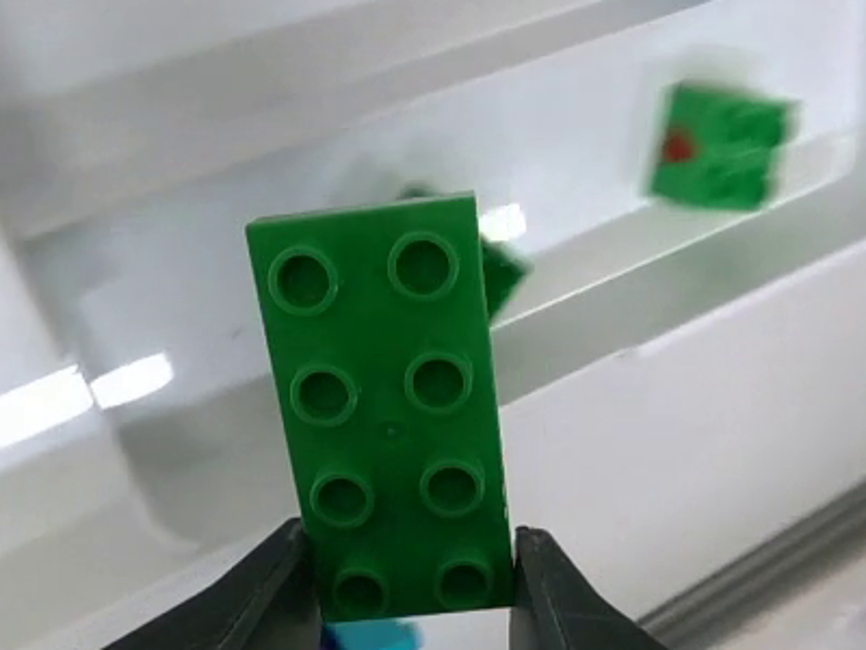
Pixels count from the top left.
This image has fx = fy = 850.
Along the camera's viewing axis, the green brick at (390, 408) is 12.2 cm out.
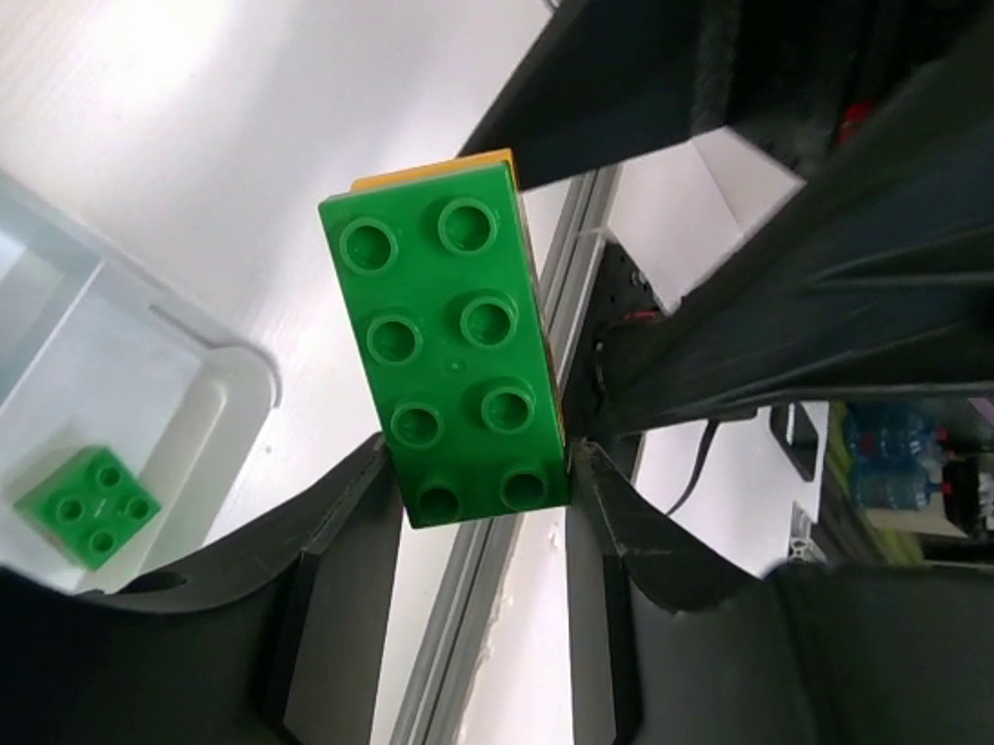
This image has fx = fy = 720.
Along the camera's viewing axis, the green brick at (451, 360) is 12.3 cm out.
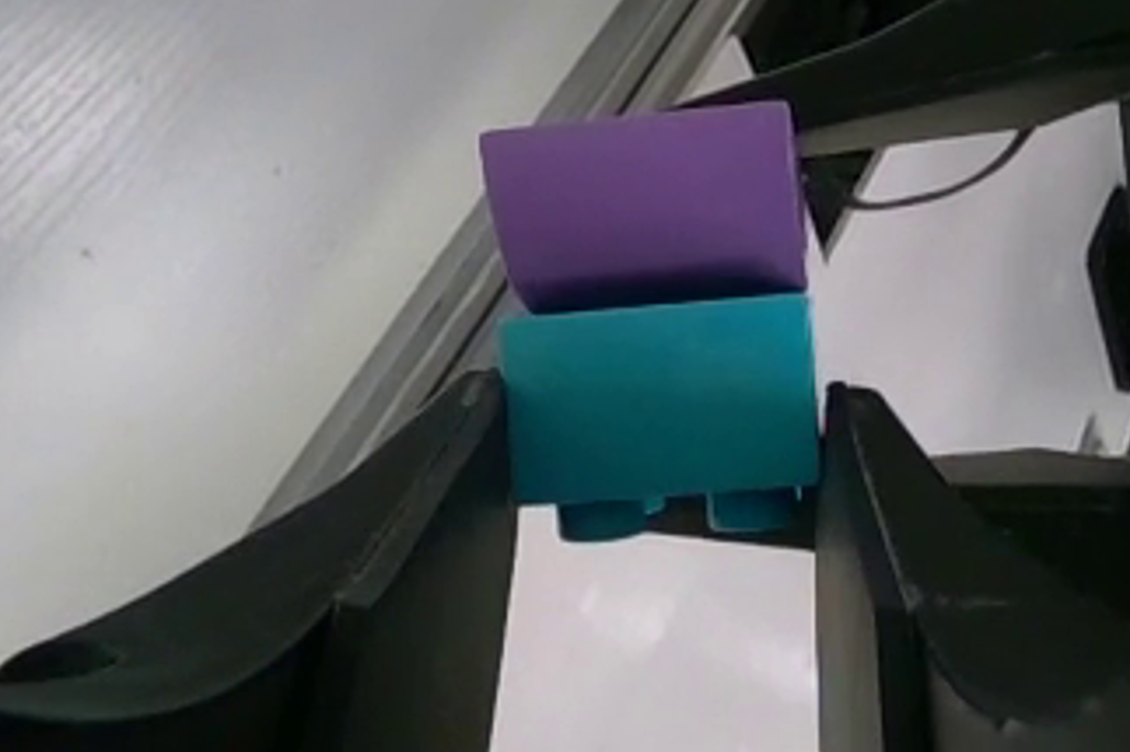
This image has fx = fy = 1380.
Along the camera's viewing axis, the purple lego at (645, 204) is 14.3 cm out.
